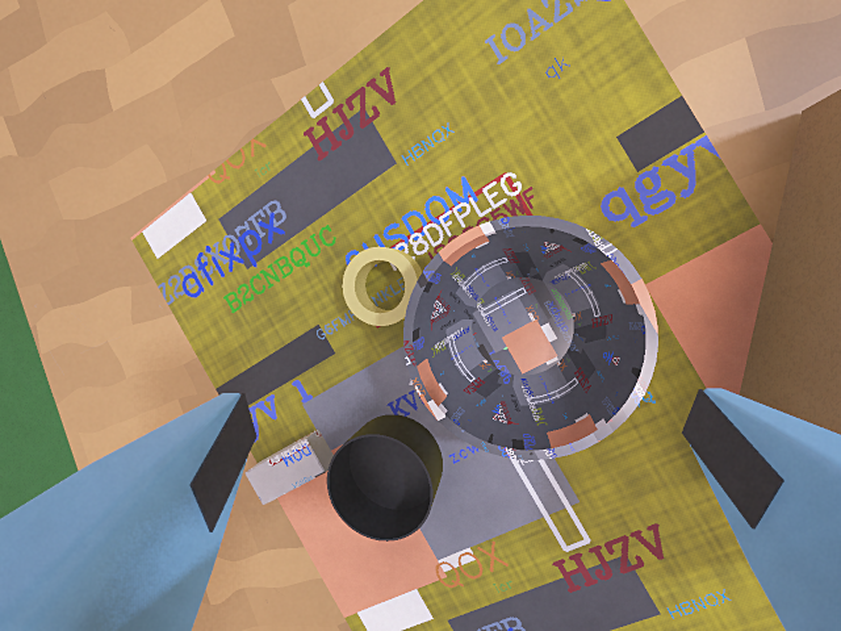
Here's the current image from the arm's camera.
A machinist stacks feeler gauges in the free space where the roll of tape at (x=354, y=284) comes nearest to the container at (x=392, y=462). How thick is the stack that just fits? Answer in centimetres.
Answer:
About 6.1 cm
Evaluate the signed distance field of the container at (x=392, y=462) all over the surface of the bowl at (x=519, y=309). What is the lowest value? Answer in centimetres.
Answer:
About 3.4 cm
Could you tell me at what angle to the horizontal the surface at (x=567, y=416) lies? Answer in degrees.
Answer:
About 68°
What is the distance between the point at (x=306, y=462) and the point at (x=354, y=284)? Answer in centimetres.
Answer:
About 12.2 cm
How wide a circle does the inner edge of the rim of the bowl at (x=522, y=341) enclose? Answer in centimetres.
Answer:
About 10.8 cm
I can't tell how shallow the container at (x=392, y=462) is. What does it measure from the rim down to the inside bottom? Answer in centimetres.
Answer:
About 3.0 cm
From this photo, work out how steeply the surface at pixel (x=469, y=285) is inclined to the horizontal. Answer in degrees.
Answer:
About 56°
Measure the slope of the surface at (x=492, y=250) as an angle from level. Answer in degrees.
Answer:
About 66°
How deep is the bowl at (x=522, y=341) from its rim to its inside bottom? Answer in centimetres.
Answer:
About 5.3 cm
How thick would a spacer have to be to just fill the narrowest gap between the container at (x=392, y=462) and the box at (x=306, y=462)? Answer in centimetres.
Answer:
About 1.0 cm
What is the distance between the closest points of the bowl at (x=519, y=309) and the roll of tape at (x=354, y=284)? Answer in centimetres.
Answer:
About 1.5 cm
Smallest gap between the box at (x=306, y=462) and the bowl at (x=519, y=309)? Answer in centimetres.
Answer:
About 10.2 cm
